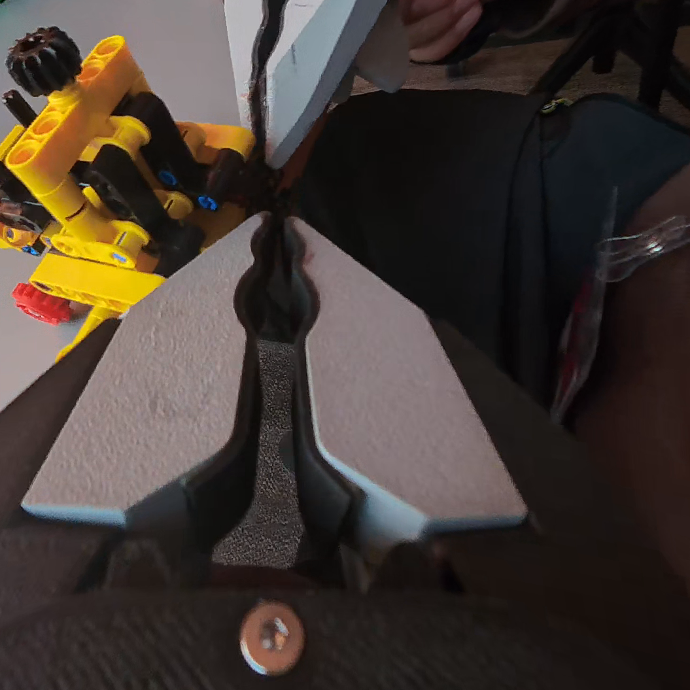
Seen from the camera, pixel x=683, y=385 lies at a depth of 169 millimetres.
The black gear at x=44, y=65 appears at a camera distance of 85 millimetres.
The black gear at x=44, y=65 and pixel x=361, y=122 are 275 millimetres apart.
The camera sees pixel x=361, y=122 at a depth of 334 millimetres.
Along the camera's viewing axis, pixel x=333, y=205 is 296 millimetres out.
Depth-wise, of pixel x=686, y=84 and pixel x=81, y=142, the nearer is pixel x=81, y=142.
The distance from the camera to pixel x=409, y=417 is 81 millimetres.
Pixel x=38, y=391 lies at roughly 77 millimetres from the camera.
